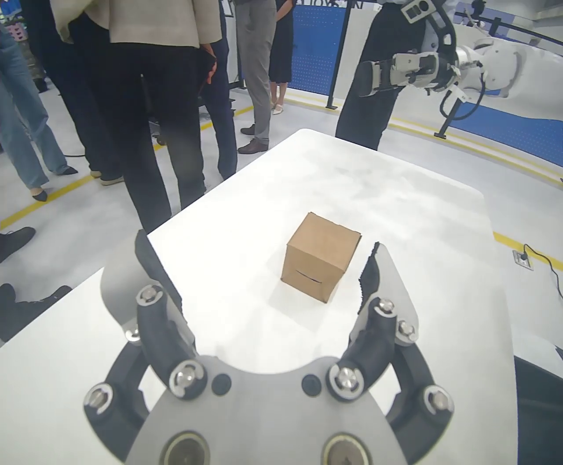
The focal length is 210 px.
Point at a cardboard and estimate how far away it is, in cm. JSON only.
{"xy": [321, 247], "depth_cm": 27.0}
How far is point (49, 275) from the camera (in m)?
0.958
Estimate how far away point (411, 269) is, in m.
0.370
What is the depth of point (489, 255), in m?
0.411
